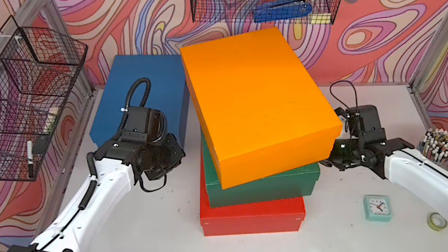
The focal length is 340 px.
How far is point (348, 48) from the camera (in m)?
1.164
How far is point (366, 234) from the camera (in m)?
0.915
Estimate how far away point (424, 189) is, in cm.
55.7
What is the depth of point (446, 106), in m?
1.105
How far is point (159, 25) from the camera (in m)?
1.080
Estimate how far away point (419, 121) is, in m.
1.140
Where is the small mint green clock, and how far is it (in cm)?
(377, 208), 91.4 cm
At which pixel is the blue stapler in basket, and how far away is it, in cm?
(284, 9), 83.0 cm
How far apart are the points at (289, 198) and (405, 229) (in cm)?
34.7
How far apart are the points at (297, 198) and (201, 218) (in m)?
0.236
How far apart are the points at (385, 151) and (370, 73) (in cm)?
67.7
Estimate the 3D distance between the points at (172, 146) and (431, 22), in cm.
89.5
